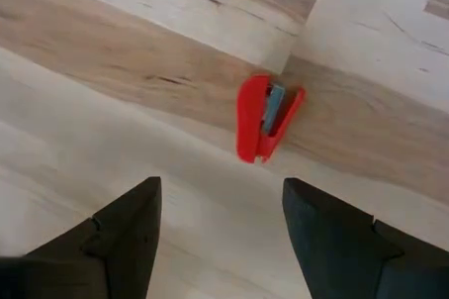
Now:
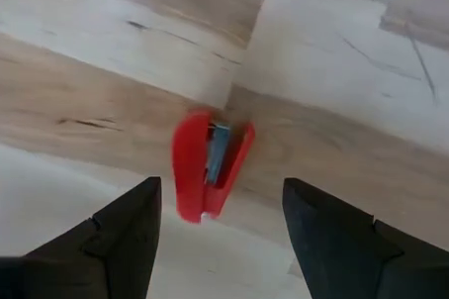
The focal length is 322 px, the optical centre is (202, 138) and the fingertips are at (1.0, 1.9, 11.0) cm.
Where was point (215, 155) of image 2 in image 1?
[270, 110]
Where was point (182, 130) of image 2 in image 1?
[245, 89]
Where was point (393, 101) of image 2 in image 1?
[429, 75]
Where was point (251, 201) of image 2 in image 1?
[297, 152]
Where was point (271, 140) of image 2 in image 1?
[319, 101]
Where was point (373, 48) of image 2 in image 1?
[416, 27]
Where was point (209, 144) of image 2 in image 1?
[267, 99]
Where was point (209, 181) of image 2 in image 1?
[264, 130]
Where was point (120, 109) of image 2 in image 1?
[196, 70]
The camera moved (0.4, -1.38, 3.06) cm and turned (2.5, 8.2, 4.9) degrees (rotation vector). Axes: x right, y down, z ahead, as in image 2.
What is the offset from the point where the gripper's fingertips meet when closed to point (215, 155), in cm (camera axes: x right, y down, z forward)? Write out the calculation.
In image 1: (270, 110)
Lens distortion: small
Without the rotation = (270, 110) rotated by (-2.5, -8.2, -4.9) degrees = (221, 121)
Disparity in y = 121 - 155 = -34 px
Pixels from centre = 121 - 138 = -17 px
Depth = (focal length * move down - pixels from centre * move ahead) / disparity = (322 * (-1.38) - (-17) * 3.06) / (-34) = (-444.36 - (-52.02)) / (-34) = -392.34 / (-34) = 11.5 cm
Right of the camera = (x - centre x) * depth / focal length = (215 - 202) * 11.5 / 322 = 0.5 cm
Down from the camera = (y - centre y) * depth / focal length = (155 - 138) * 11.5 / 322 = 0.6 cm
From the fingertips = (right, down, depth) - fingertips = (0.5, 0.6, 11.5) - (1.0, 1.9, 11.0) = (-0.5, -1.3, 0.5) cm
Between the fingers? maybe
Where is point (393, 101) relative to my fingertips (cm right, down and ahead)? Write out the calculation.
In image 1: (429, 75)
Lens distortion: small
Without the rotation = (429, 75) rotated by (-2.5, -8.2, -4.9) degrees = (360, 78)
Disparity in x = 360 - 393 = -33 px
Pixels from centre = 360 - 202 = 158 px
Depth = (focal length * move right - pixels from centre * move ahead) / disparity = (322 * 0.4 - 158 * 3.06) / (-33) = (128.8 - 483.48) / (-33) = -354.68 / (-33) = 10.7 cm
Right of the camera = (x - centre x) * depth / focal length = (393 - 202) * 10.7 / 322 = 6.3 cm
Down from the camera = (y - centre y) * depth / focal length = (101 - 138) * 10.7 / 322 = -1.2 cm
From the fingertips = (right, down, depth) - fingertips = (6.3, -1.2, 10.7) - (1.0, 1.9, 11.0) = (5.3, -3.1, -0.3) cm
Between the fingers? no
